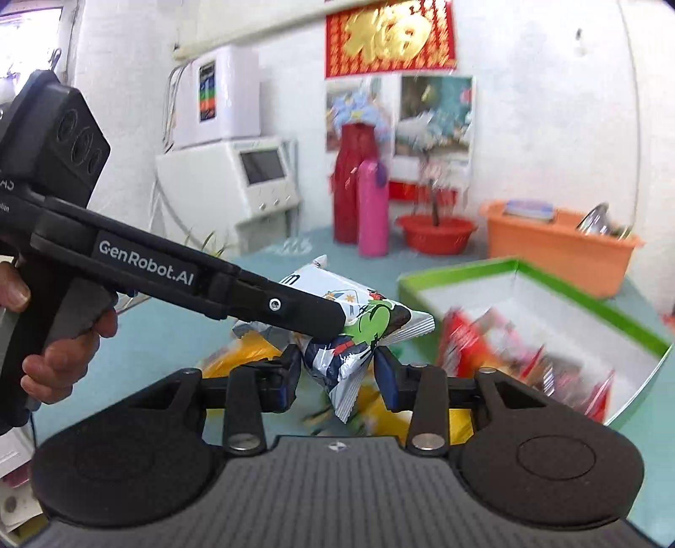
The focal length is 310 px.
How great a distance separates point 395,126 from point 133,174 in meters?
0.881

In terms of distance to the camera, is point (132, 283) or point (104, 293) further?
point (104, 293)

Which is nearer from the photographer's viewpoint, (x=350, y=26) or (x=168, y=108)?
(x=350, y=26)

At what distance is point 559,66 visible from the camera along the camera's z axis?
469 millimetres

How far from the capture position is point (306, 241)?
791 mm

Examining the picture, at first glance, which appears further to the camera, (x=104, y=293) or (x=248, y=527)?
(x=104, y=293)

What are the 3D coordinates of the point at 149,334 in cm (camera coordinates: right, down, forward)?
(-27.1, 8.6, 38.6)

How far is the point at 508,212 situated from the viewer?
0.535 meters

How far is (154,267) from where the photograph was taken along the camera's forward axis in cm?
7.8

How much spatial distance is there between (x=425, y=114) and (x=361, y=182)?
0.263 m

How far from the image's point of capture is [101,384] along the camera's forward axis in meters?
0.276

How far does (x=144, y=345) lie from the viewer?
35.9cm

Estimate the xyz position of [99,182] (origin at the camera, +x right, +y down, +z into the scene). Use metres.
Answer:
(-0.795, -0.305, 0.785)

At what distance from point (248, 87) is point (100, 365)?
794mm

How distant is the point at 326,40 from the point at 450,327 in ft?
2.833

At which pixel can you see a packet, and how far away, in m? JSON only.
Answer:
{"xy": [352, 337], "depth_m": 0.140}

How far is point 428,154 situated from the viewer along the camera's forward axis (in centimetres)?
69.8

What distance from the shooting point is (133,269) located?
75mm
